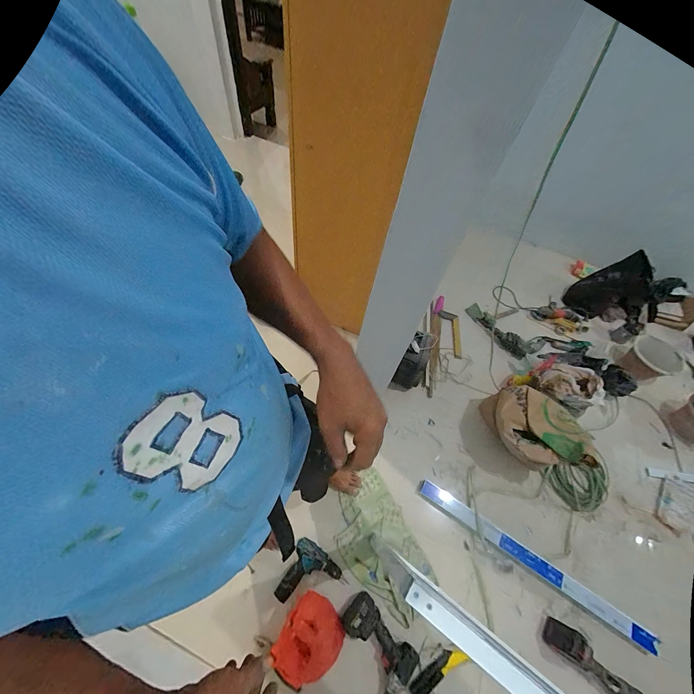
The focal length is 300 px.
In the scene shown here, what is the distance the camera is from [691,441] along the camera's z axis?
137.7cm

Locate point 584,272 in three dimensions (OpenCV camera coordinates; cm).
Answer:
(161.8, -51.0, 201.0)

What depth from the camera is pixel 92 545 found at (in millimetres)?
165

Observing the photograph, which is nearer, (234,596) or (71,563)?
(71,563)

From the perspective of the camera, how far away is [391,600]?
0.995 metres

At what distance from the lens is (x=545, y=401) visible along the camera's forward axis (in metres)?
1.221

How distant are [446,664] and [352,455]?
110.4cm

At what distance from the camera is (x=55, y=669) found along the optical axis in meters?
0.277

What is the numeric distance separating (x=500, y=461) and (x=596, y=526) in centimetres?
39.5

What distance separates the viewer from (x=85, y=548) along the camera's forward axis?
0.162m

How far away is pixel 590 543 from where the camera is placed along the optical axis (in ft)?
3.781

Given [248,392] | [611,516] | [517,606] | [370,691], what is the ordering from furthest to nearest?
1. [611,516]
2. [517,606]
3. [370,691]
4. [248,392]

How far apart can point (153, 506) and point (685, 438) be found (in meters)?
2.126

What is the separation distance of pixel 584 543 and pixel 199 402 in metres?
1.578

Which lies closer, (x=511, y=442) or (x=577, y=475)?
(x=511, y=442)

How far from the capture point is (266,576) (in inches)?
40.49

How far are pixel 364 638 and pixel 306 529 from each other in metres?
0.360

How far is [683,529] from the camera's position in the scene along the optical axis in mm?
1183

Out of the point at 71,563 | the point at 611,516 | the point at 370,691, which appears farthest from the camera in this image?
the point at 611,516

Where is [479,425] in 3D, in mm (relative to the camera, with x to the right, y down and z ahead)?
(644, 380, 1435)

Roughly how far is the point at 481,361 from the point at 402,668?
1259 mm

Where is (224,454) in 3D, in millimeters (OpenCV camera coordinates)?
(-98, 86, 236)

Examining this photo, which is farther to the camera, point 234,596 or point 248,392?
point 234,596
